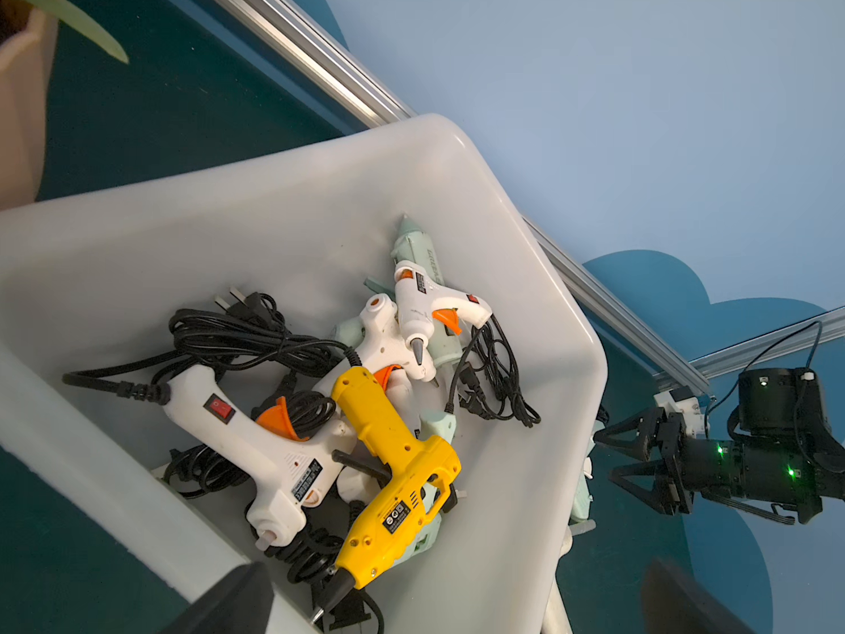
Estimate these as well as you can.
With sorted(objs, key=lambda o: -o.x), would the white storage box at (58,284) appear before or after a detection at the image's centre column?
a. before
b. after
Answer: b
Reading the picture as a north-up map, is the yellow gun further south than the orange trigger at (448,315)?
a. yes
b. no
Answer: a
